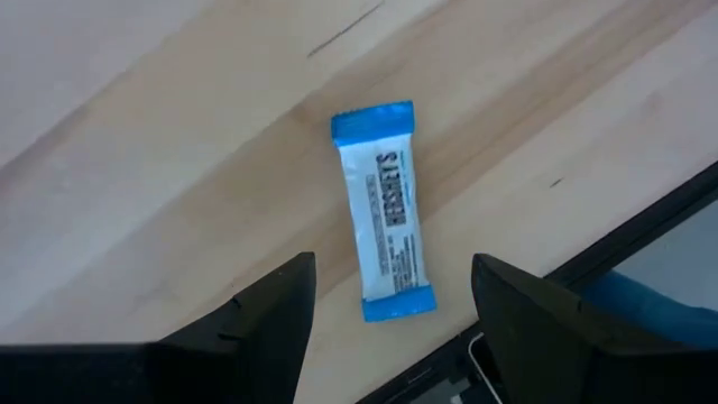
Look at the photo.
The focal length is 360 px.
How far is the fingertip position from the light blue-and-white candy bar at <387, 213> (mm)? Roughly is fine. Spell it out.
Forty-six millimetres.
